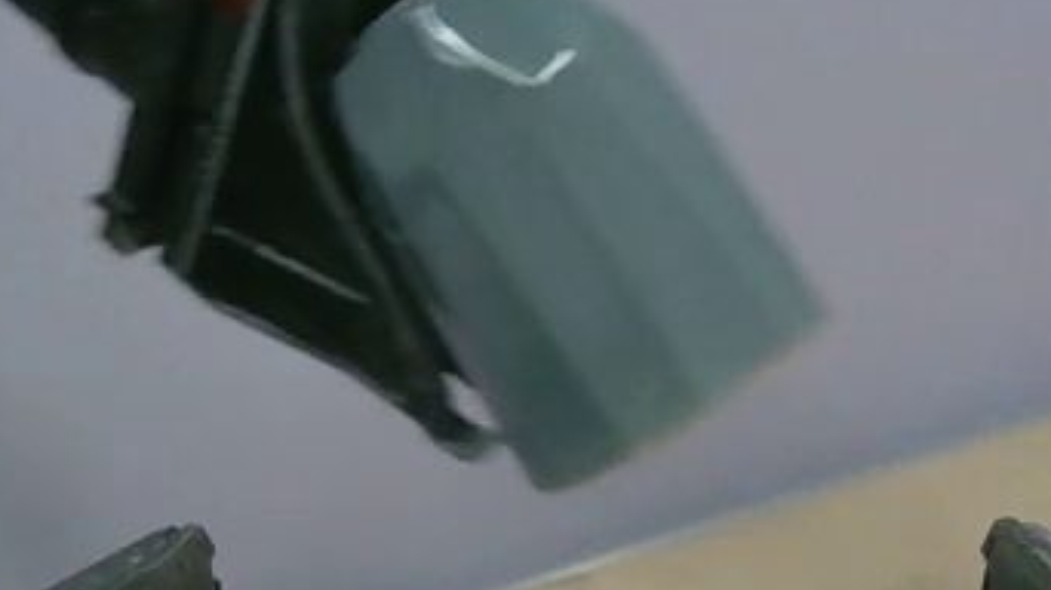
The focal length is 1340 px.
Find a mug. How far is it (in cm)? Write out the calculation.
Location: (582, 219)
Opposite edges: (419, 296), (695, 112)
Span in pixels = sqrt((695 - 419)**2 + (296 - 112)**2) = 332 px
True span ~ 7.5 cm
Depth = focal length * true span / span in pixels = 1340 * 7.5 / 332 = 30.3 cm
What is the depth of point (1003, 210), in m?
0.83
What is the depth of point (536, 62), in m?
0.29
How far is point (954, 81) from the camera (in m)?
0.79
